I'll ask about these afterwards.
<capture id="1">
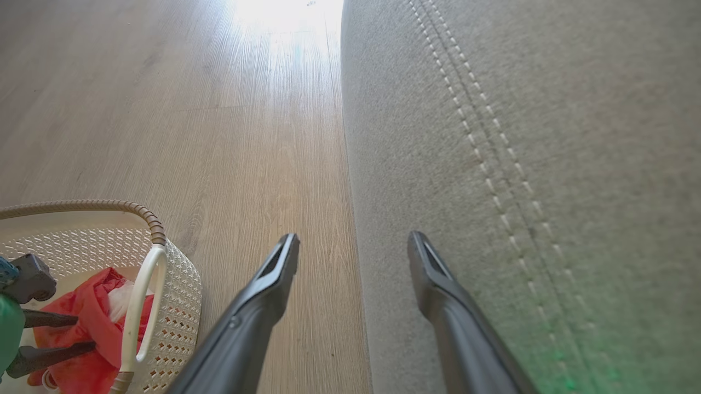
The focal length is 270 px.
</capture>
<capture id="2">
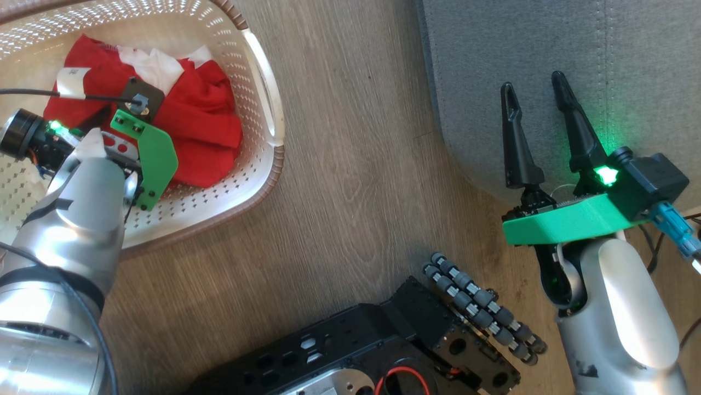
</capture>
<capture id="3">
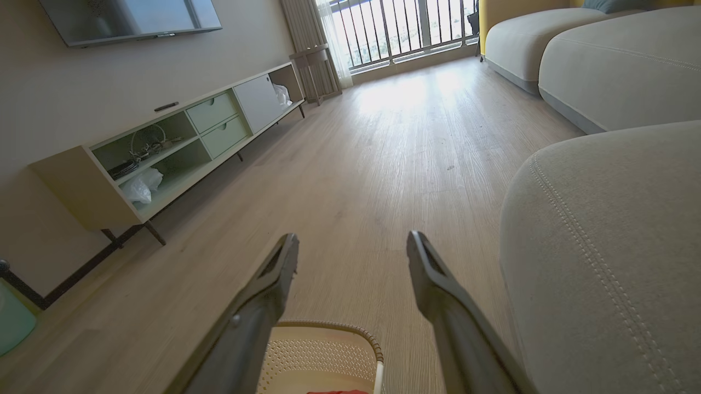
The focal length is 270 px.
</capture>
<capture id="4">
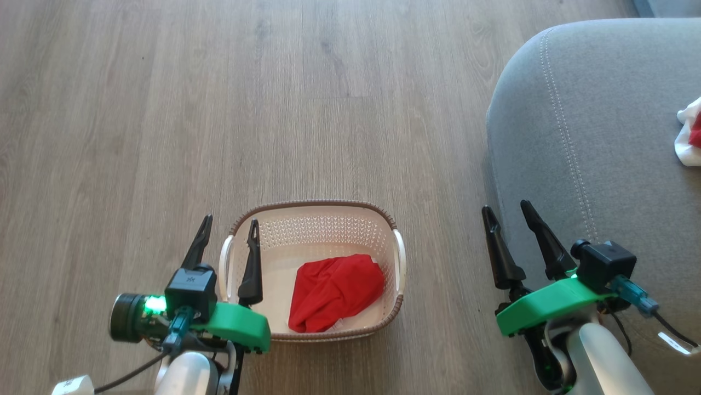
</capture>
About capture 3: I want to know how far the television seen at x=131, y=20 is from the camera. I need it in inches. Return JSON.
{"estimate_in": 53.2}

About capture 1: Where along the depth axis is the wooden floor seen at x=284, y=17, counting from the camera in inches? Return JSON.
{"estimate_in": 31.0}

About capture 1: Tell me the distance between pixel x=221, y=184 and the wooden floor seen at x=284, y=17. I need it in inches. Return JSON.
{"estimate_in": 23.3}

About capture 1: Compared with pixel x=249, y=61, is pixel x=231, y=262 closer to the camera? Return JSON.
{"estimate": true}

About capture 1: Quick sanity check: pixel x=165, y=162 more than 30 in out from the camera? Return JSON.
{"estimate": false}

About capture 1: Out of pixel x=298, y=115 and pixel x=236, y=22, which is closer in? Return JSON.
{"estimate": "pixel x=298, y=115"}

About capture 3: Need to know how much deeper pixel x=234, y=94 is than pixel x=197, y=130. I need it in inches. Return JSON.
{"estimate_in": 9.5}

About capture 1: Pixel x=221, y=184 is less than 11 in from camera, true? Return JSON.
{"estimate": false}

